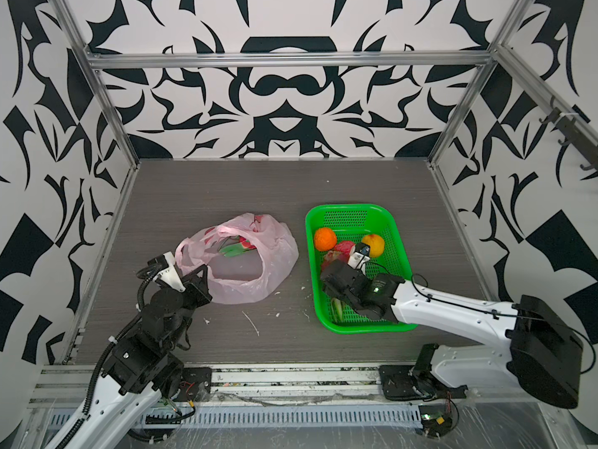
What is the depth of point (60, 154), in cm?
85.9
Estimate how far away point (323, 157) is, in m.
1.297
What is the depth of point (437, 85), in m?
1.048
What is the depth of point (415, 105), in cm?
110.9
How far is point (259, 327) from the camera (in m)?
0.843
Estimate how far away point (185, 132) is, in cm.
119.5
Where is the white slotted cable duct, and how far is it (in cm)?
(368, 415), 71.6 cm
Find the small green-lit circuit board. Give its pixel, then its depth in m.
(437, 421), 0.712 m
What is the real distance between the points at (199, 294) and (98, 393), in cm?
23.2
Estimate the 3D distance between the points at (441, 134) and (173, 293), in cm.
110.3
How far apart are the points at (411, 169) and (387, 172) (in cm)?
9.0
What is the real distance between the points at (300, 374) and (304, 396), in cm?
4.5
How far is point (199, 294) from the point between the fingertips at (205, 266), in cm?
10.7
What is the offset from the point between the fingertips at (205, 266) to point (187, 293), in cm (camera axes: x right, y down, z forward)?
-1.5, 3.2, -10.4
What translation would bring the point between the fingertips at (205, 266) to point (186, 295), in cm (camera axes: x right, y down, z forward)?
-1.6, 3.5, -10.8
